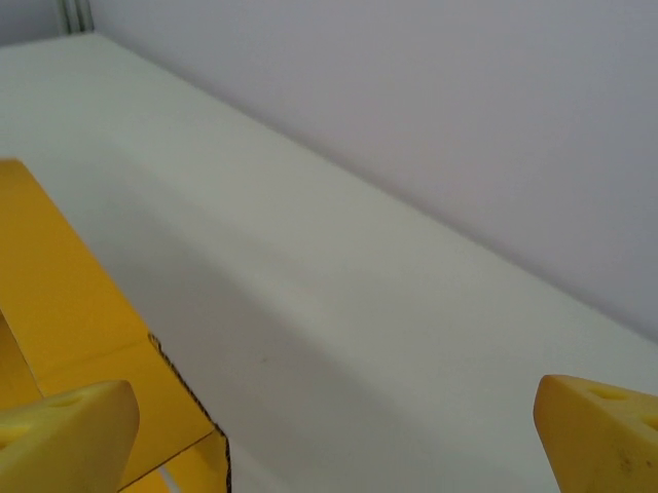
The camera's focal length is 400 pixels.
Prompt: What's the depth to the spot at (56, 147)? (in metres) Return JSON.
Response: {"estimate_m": 0.452}

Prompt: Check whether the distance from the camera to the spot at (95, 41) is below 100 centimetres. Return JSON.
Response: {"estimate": true}

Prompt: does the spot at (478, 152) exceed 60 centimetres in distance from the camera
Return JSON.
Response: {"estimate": false}

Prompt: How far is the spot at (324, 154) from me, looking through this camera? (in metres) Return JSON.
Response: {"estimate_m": 0.586}

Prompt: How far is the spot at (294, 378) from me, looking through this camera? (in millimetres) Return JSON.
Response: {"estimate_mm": 334}

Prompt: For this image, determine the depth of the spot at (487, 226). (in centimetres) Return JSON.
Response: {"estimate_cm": 51.8}

